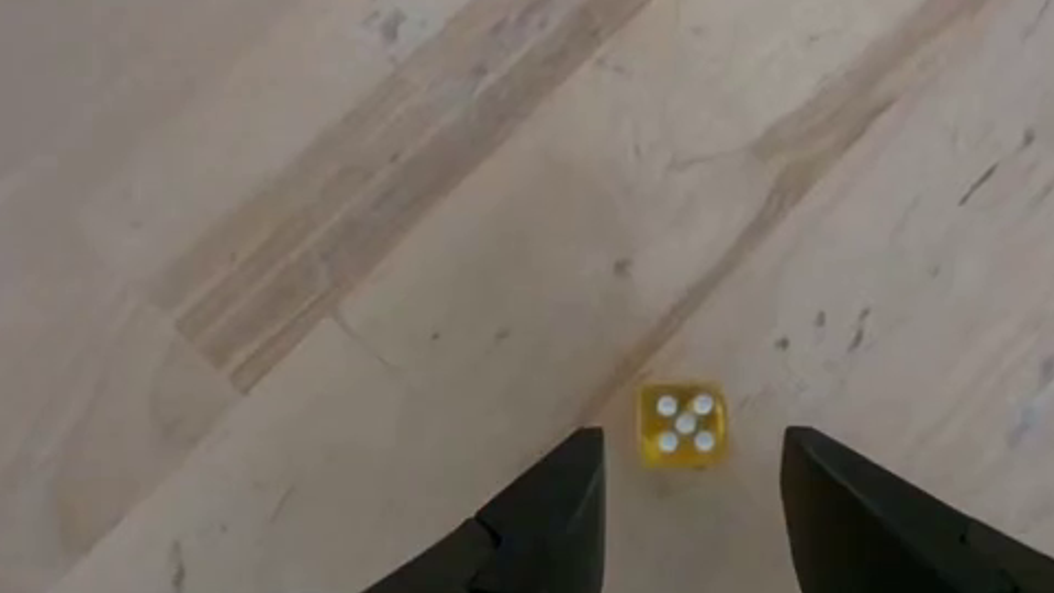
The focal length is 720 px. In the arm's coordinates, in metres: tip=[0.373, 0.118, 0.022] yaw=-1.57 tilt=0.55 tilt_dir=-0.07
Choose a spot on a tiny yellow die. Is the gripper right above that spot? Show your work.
Tiny yellow die: at (681, 424)
Going straight down, the gripper lands at: (678, 461)
Error right in the picture ~ 0.000 m
Error up in the picture ~ 0.007 m
Picture right, in the arm's axes = (cos(yaw), sin(yaw)) = (cos(-1.57), sin(-1.57)) = (0.001, -1.000)
Picture up, in the arm's axes = (-sin(yaw), cos(yaw)) = (1.000, 0.001)
Move = error right * picture right + error up * picture up = 0.000 * (0.001, -1.000) + 0.007 * (1.000, 0.001) = (0.007, 0.000) m
Goal = tip + move = (0.373, 0.118) + (0.007, 0.000) = (0.380, 0.118) m
Distance to move = sqrt(0.007**2 + 0.000**2) = 0.007 m
Lined up (within 0.02 m)? 0.007 < 0.02, so yes
